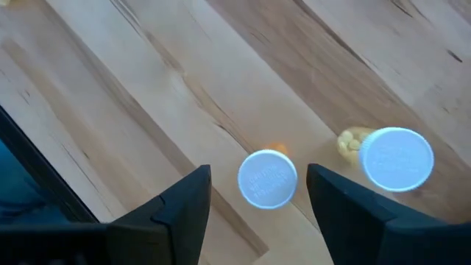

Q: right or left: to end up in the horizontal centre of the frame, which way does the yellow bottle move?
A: left
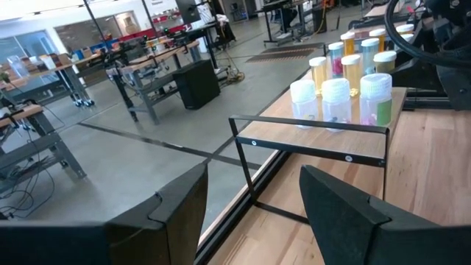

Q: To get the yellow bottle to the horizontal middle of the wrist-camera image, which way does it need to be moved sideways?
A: left
